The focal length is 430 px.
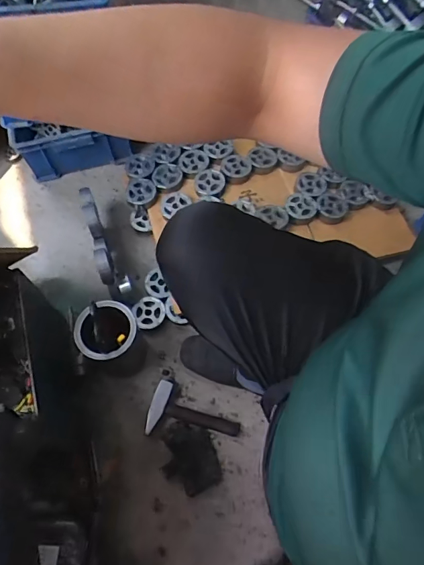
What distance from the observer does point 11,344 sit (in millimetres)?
718

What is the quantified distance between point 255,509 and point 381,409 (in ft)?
2.08

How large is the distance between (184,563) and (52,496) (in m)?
0.28

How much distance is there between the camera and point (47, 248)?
1117 millimetres

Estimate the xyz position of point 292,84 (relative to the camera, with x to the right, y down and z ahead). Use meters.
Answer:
(0.062, -0.153, 0.330)

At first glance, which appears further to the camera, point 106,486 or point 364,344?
point 106,486

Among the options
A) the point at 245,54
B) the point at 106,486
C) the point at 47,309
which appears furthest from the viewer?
the point at 47,309

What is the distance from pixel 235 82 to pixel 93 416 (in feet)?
2.55

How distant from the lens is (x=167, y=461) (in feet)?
2.88

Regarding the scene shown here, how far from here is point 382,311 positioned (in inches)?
12.95

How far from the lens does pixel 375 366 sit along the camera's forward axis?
13.42 inches

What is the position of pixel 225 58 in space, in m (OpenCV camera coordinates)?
(0.010, -0.167, 0.320)

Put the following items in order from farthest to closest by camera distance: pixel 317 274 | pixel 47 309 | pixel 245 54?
pixel 47 309
pixel 317 274
pixel 245 54

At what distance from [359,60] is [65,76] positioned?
20.5 centimetres

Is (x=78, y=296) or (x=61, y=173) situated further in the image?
(x=61, y=173)

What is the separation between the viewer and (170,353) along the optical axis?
98.5 cm

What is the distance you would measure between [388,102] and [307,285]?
0.32m

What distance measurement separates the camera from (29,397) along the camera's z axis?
27.13 inches

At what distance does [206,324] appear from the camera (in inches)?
23.17

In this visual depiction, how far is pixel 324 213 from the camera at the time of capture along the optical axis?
41.45 inches

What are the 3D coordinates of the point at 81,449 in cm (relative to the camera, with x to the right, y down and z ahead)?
(-26.6, 33.9, 87.1)

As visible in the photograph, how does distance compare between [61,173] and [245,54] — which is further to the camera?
[61,173]

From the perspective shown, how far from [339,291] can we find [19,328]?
51.4 cm
